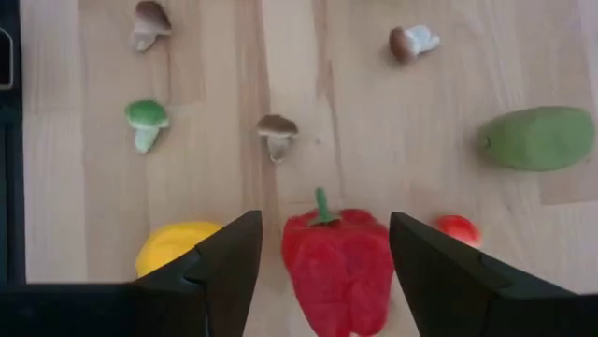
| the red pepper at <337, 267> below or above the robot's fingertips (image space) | Below. |
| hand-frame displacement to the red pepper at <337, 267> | Right 7 mm; down 42 mm; forward 28 mm. |
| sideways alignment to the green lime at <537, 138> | Right 132 mm. |
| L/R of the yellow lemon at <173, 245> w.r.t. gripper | Left. |
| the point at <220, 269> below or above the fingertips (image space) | Below. |
